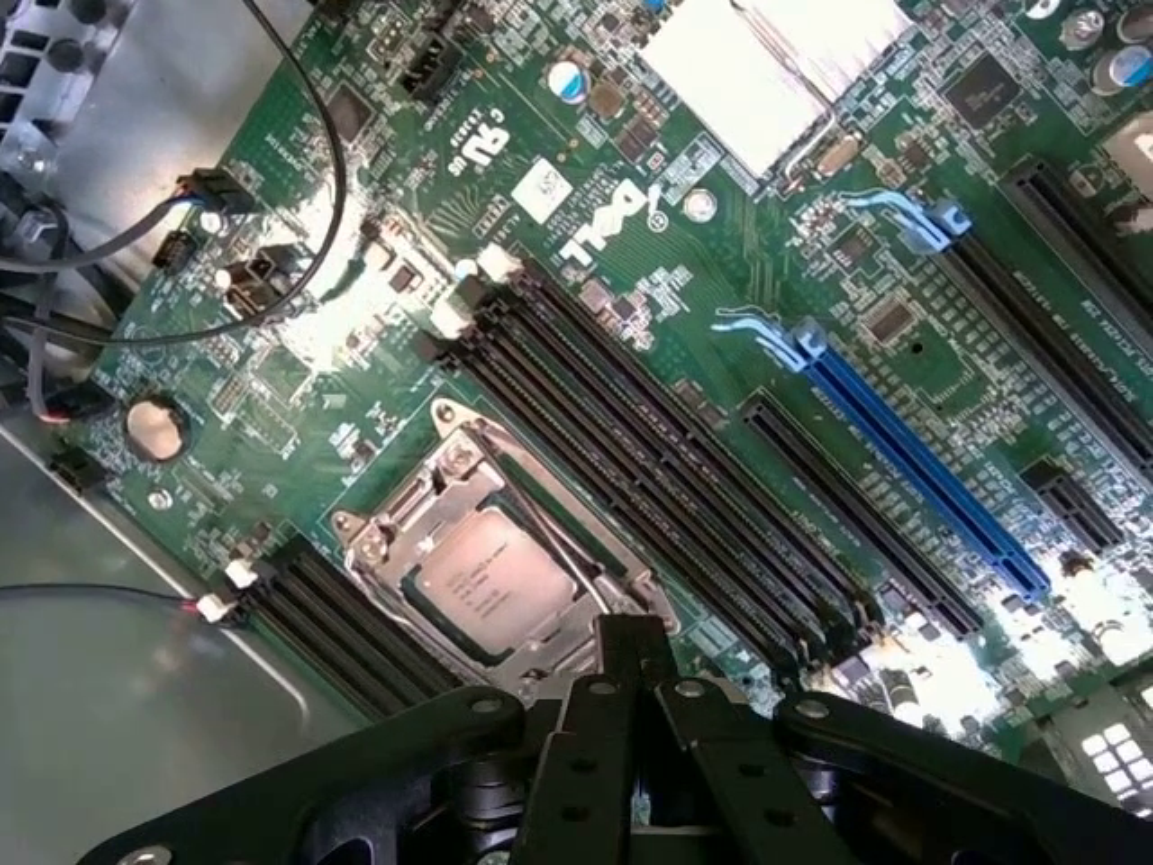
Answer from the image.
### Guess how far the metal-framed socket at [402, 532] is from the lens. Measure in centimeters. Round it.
22

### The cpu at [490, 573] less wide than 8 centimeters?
Yes.

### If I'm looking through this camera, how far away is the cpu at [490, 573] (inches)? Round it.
9

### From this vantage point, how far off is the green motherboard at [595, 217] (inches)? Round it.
7

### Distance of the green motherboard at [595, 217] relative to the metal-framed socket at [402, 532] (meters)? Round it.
0.11

